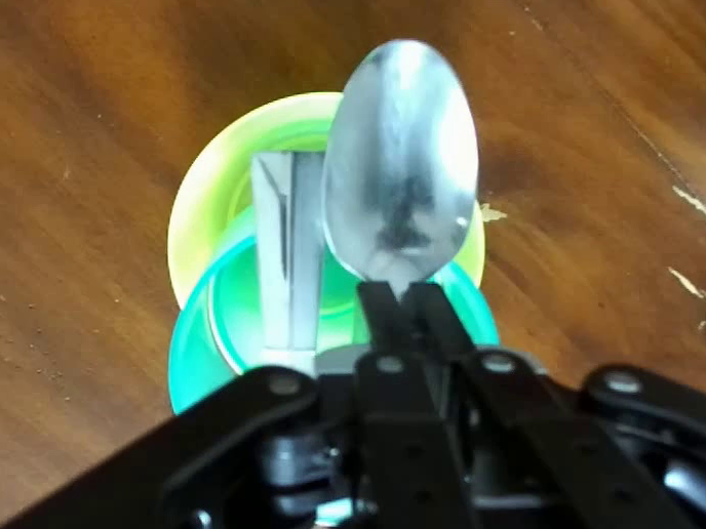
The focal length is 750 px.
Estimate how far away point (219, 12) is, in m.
0.31
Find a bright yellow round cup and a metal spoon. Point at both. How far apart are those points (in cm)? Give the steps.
Bright yellow round cup: pixel (286, 125), depth ≈ 27.9 cm
Metal spoon: pixel (400, 149), depth ≈ 16.5 cm
Difference in the image plane ≈ 3.3 cm
Depth difference = 27.9 - 16.5 = 11.4 cm
Total distance = sqrt(difference in the image plane^2 + depth difference^2) = sqrt(3.3^2 + 11.4^2) = 11.9 cm
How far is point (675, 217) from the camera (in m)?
0.33
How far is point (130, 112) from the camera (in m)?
0.32
